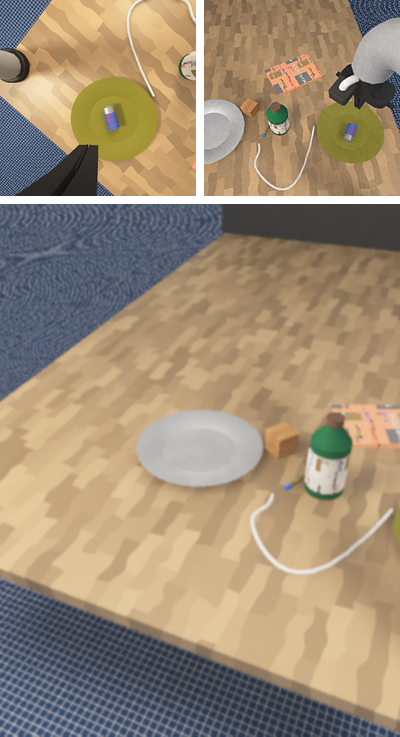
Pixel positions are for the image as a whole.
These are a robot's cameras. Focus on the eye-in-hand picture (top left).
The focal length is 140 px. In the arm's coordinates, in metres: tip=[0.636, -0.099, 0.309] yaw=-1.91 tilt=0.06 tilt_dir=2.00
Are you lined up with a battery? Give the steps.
Battery: at (110, 117)
Spot straight below the gripper: (112, 98)
Offset right in the picture ≈ -0.002 m
Offset up in the picture ≈ -0.043 m
Picture right, in the arm's axes = (cos(yaw), sin(yaw)) = (cos(-1.91), sin(-1.91)) = (-0.333, -0.943)
Picture up, in the arm's axes = (-sin(yaw), cos(yaw)) = (0.943, -0.333)
Move = offset right × picture right + offset up × picture up = -0.002 × (-0.333, -0.943) + (-0.043) × (0.943, -0.333) = (-0.040, 0.016) m
New position = tip + move = (0.636, -0.099) + (-0.040, 0.016) = (0.596, -0.083) m
Distance to move = √((-0.040)² + 0.016²) = 0.043 m
Lined up (within 0.02 m)? 0.043 ≥ 0.02, so no
